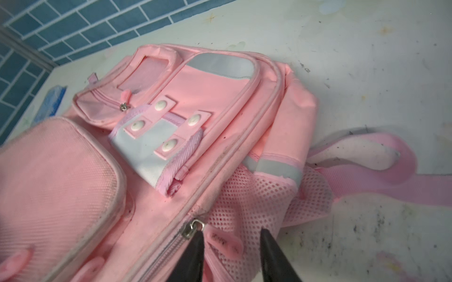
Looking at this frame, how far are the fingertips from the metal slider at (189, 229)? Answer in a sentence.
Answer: Distance is 0.031 metres.
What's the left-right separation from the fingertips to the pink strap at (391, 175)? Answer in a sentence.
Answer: My estimate is 0.152 metres right.
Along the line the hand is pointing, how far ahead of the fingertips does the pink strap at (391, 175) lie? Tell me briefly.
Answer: 0.057 metres in the pointing direction.
